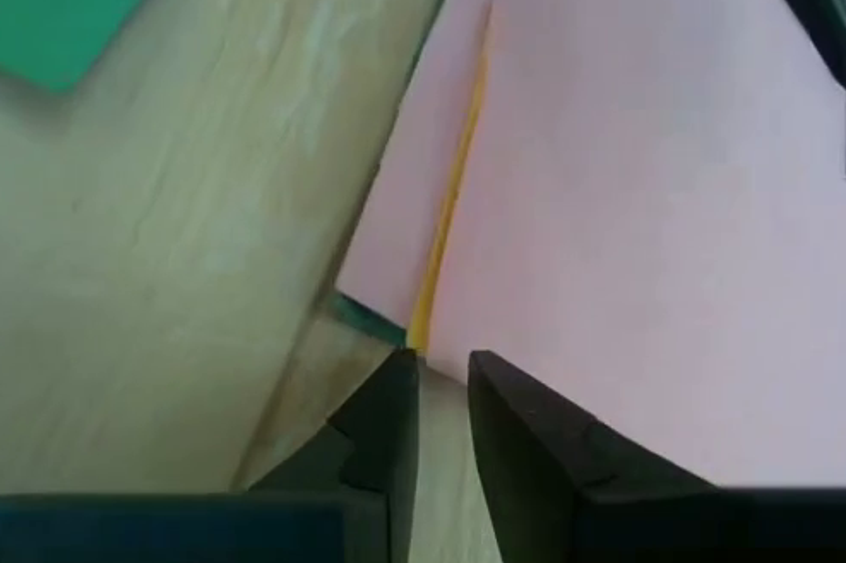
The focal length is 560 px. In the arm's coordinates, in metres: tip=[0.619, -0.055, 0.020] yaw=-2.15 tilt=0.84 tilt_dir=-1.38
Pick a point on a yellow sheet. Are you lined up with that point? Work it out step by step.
Yellow sheet: pixel (454, 175)
Spot straight below the gripper: (403, 381)
Offset right in the image ≈ 0.012 m
Offset up in the image ≈ 0.049 m
Image right, in the arm's axes = (cos(yaw), sin(yaw)) = (cos(-2.15), sin(-2.15)) = (-0.547, -0.837)
Image up, in the arm's axes = (-sin(yaw), cos(yaw)) = (0.837, -0.547)
Move = offset right × image right + offset up × image up = 0.012 × (-0.547, -0.837) + 0.049 × (0.837, -0.547) = (0.034, -0.037) m
Goal = tip + move = (0.619, -0.055) + (0.034, -0.037) = (0.653, -0.092) m
Length of the move = √(0.034² + (-0.037)²) = 0.050 m
Lined up (within 0.02 m)? 0.050 ≥ 0.02, so no
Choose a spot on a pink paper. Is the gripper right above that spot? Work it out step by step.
Pink paper: pixel (656, 213)
Spot straight below the gripper: (403, 381)
Offset right in the image ≈ 0.105 m
Offset up in the image ≈ 0.057 m
Image right, in the arm's axes = (cos(yaw), sin(yaw)) = (cos(-2.15), sin(-2.15)) = (-0.547, -0.837)
Image up, in the arm's axes = (-sin(yaw), cos(yaw)) = (0.837, -0.547)
Move = offset right × image right + offset up × image up = 0.105 × (-0.547, -0.837) + 0.057 × (0.837, -0.547) = (-0.010, -0.119) m
Goal = tip + move = (0.619, -0.055) + (-0.010, -0.119) = (0.609, -0.174) m
Length of the move = √((-0.010)² + (-0.119)²) = 0.119 m
Lined up (within 0.02 m)? 0.119 ≥ 0.02, so no
